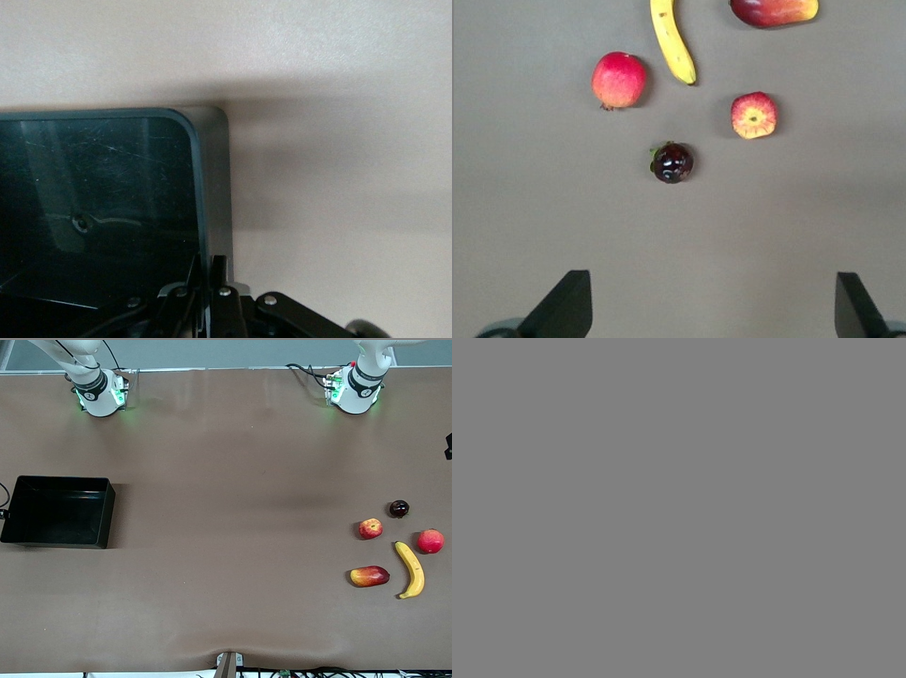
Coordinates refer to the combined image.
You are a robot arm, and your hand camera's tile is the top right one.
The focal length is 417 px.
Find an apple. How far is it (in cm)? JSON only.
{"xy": [754, 116], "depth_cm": 57.5}
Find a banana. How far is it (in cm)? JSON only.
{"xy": [671, 16], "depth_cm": 59.2}
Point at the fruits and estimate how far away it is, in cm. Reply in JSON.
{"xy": [672, 164], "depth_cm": 60.9}
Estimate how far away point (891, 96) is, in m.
0.625
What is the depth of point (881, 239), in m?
0.660
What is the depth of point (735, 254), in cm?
67.5
